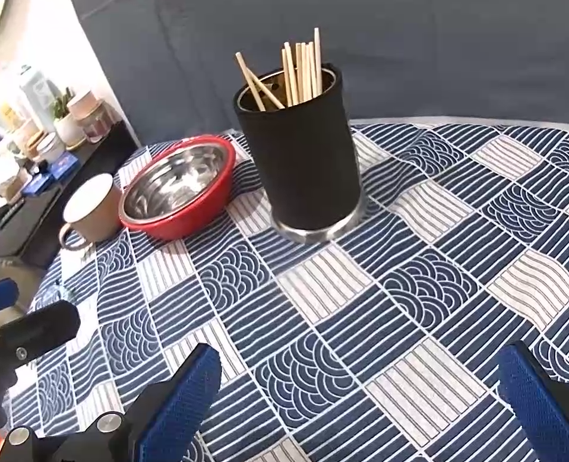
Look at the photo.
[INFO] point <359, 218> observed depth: 16 in
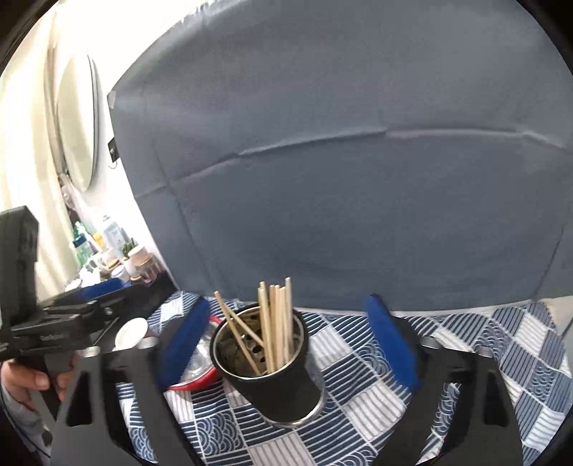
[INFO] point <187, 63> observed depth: 10 in
